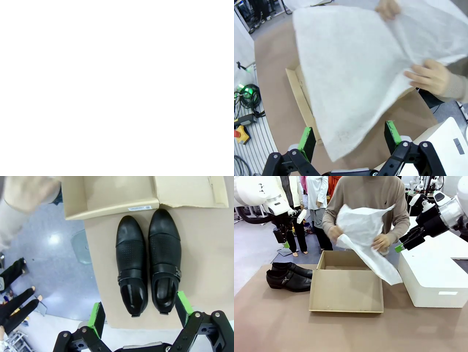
Judging by depth only, is the shoes seen at column 131, row 260 nearer to the viewer than the surface at column 111, row 314? Reply YES or NO.
=> YES
Please tell me the depth of the surface at column 63, row 261 as seen from the camera. (Unit: m) A rough figure will do. Tell me briefly.
=> Roughly 1.6m.
I'd like the distance from the camera to the surface at column 219, row 265. (Unit: m) A rough figure will do. Tell me briefly.
=> 0.3m or so.
What's the distance to the surface at column 44, row 285 from the camera position, in m? A rough figure will do. Tell me briefly.
=> 1.9m, roughly.
In terms of depth, which comes first from the camera: the surface at column 25, row 335 or the surface at column 3, row 287? Tell me briefly.
=> The surface at column 3, row 287, by the look of it.
Give me the depth of the surface at column 43, row 324. (Unit: m) A rough figure will do. Tell me briefly.
=> It's about 2.3m away.
